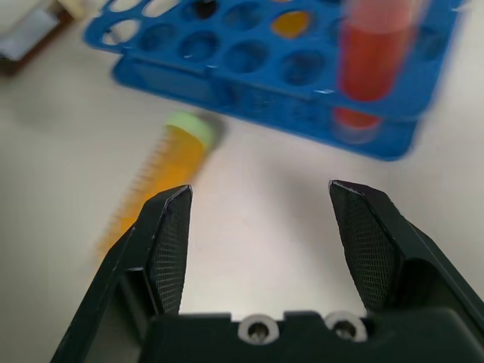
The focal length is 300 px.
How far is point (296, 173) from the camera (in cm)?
19.5
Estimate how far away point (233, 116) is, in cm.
22.0
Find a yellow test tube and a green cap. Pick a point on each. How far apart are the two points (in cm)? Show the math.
Yellow test tube: pixel (175, 162), depth ≈ 19.1 cm
Green cap: pixel (182, 120), depth ≈ 19.9 cm
Difference in the image plane ≈ 2.8 cm
Depth difference = 19.9 - 19.1 = 0.8 cm
Straight-line distance = √(difference in the image plane² + depth difference²) = √(2.8² + 0.8²) = 2.9 cm
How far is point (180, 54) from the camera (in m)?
0.20
